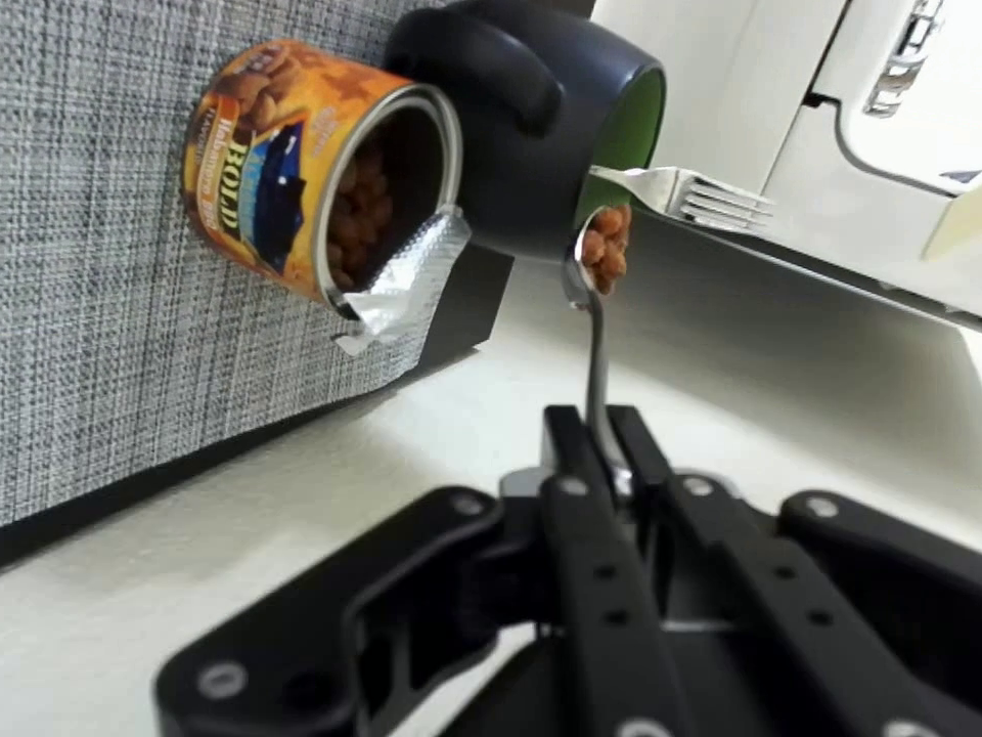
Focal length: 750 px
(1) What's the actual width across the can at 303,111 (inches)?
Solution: 3.3 inches wide.
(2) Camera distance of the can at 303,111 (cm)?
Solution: About 23.1 centimeters from the camera.
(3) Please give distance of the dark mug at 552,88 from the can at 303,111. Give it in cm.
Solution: That's roughly 9.2 centimeters.
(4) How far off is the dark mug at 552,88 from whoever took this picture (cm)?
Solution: 26.8 centimeters or so.
